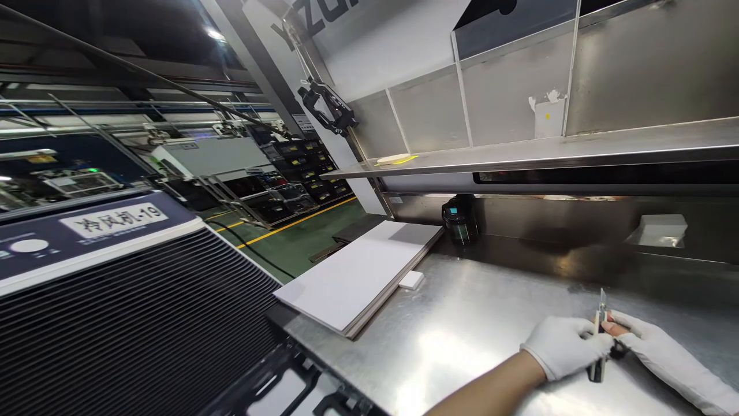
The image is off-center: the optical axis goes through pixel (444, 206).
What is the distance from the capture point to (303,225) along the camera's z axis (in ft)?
11.376

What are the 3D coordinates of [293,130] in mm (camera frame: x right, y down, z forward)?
(-2964, -1984, 3695)

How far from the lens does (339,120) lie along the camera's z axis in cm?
62.7

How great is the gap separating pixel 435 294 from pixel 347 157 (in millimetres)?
730

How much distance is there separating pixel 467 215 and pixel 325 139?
0.728m

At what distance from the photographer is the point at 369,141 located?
0.658m

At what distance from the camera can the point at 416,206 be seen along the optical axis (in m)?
0.797

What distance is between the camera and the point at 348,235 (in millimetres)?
1924

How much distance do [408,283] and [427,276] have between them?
0.200 feet

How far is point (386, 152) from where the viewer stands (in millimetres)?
654

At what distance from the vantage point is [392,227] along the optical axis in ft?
2.711

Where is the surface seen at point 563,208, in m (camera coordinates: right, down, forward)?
(0.364, 0.009, 0.579)

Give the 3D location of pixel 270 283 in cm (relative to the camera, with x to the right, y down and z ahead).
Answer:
(-53.9, 31.5, 58.1)

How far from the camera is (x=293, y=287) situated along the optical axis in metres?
0.579

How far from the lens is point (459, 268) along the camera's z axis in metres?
0.579

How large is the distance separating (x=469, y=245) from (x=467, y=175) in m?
0.351

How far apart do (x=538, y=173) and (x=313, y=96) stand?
1010 millimetres

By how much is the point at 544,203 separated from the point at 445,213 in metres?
0.321
